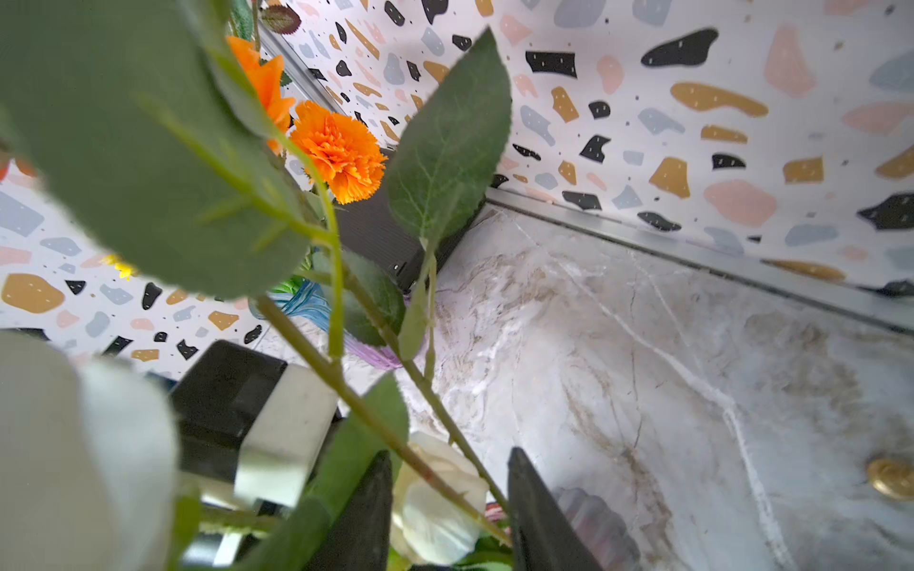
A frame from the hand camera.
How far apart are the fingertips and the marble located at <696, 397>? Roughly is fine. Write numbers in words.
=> Thirty-three centimetres
